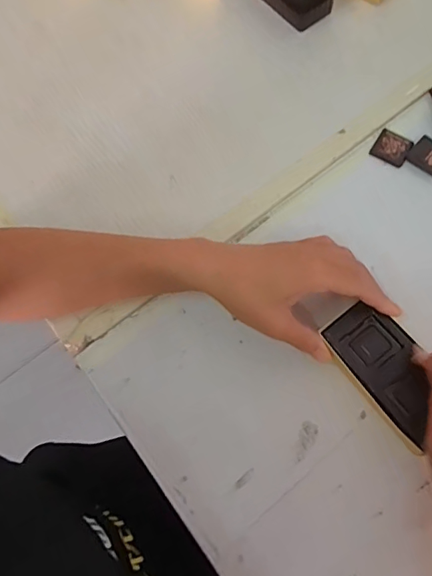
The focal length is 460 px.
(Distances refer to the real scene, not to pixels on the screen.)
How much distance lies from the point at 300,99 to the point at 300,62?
5.1cm

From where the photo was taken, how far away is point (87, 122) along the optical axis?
488 millimetres

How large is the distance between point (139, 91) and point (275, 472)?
0.396m

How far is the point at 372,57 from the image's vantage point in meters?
0.470

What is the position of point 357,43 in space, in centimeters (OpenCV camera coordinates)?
(15.7, -27.4, 48.0)

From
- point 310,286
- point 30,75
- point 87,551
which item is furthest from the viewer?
point 30,75

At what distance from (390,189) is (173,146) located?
0.218 m

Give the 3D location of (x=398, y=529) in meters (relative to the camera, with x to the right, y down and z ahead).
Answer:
(0.135, 0.176, 0.343)

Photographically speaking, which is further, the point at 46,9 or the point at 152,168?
the point at 46,9

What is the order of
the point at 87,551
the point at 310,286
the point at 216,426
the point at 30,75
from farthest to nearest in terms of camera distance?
1. the point at 30,75
2. the point at 87,551
3. the point at 216,426
4. the point at 310,286

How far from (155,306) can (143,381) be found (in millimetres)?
62

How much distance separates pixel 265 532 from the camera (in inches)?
14.12

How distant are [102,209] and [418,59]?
36.8cm

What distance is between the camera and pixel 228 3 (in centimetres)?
52.0

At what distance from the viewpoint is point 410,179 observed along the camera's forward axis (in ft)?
1.383

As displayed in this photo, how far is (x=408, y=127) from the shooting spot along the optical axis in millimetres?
436

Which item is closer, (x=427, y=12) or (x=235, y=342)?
(x=235, y=342)

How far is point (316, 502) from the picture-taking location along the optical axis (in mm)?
358

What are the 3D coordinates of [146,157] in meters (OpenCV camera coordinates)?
(-0.067, -0.131, 0.465)

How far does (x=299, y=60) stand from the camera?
0.489m

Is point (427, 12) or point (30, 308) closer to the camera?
point (30, 308)

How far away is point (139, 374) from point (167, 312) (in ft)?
0.181

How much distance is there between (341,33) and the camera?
1.599ft
